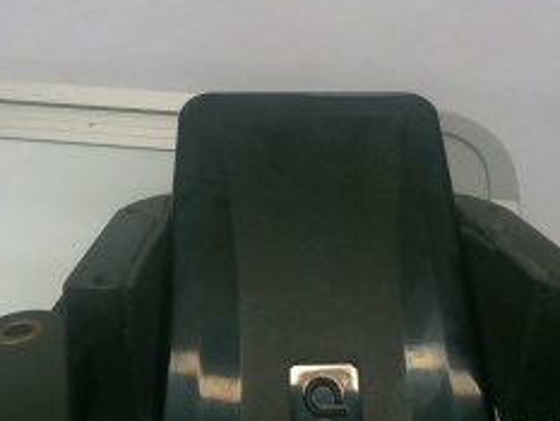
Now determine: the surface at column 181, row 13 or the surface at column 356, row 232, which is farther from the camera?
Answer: the surface at column 181, row 13
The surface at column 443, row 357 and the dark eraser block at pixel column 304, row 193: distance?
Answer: ~3.4 cm
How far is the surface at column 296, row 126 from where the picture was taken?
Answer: ~9.5 cm
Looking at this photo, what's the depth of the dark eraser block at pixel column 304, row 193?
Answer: ~8.8 cm
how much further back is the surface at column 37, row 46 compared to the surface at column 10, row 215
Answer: ~3.8 cm
